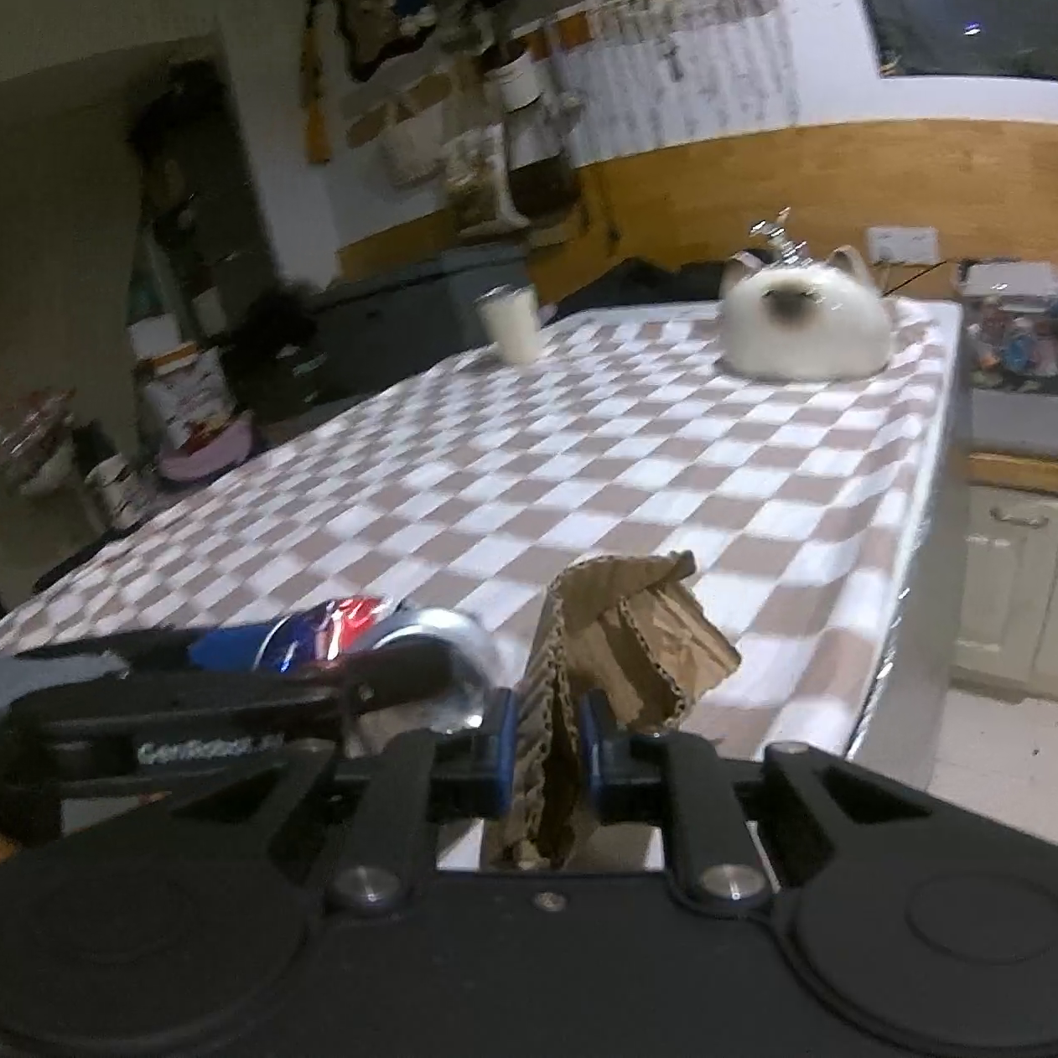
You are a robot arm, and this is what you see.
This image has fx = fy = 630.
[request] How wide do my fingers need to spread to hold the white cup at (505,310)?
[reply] roughly 0.071 m
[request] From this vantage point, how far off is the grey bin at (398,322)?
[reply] roughly 1.709 m
